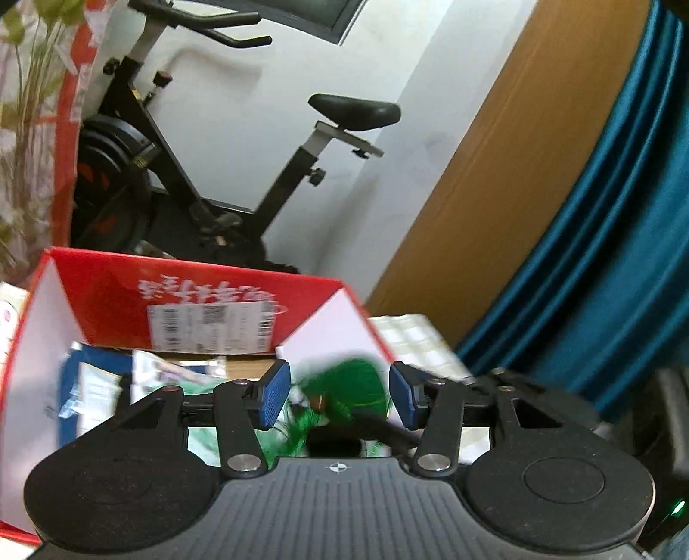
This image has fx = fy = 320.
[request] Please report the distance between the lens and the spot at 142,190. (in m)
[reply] 0.774 metres
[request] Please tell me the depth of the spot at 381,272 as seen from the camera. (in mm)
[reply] 830 millimetres
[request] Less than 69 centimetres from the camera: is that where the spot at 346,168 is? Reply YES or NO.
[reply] NO
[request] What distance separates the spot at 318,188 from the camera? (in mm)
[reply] 1174 millimetres
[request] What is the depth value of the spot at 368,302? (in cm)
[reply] 80.5 centimetres
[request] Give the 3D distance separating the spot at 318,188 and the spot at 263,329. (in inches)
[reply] 36.8 inches
